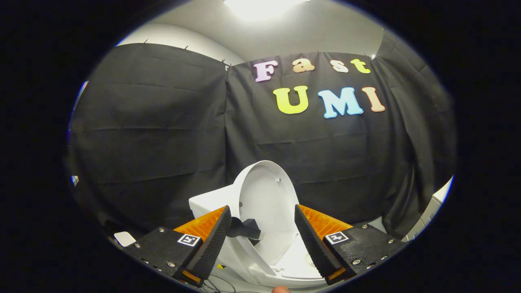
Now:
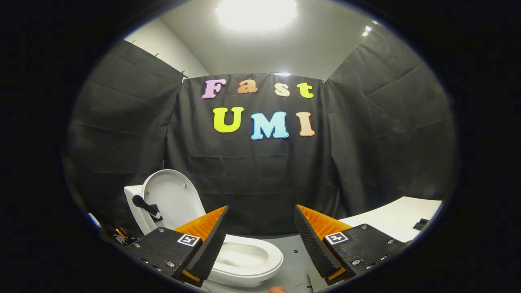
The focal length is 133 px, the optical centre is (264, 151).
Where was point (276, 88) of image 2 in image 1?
[333, 64]
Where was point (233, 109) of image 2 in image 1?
[295, 88]
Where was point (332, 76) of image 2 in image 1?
[379, 52]
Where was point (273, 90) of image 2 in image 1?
[331, 67]
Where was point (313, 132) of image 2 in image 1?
[383, 108]
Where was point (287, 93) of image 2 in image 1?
[346, 69]
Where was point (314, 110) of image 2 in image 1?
[376, 85]
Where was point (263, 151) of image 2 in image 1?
[340, 130]
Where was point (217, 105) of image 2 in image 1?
[276, 86]
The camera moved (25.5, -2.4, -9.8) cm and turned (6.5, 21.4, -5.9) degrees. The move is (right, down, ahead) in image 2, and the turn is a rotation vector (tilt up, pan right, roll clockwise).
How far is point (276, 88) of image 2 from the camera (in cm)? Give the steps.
Match in image 1: (333, 64)
Lens distortion: too large to triangulate
Depth by eye ≈ 142.6 cm
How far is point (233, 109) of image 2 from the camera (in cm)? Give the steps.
Match in image 1: (295, 88)
Lens distortion: too large to triangulate
Depth by eye ≈ 131.6 cm
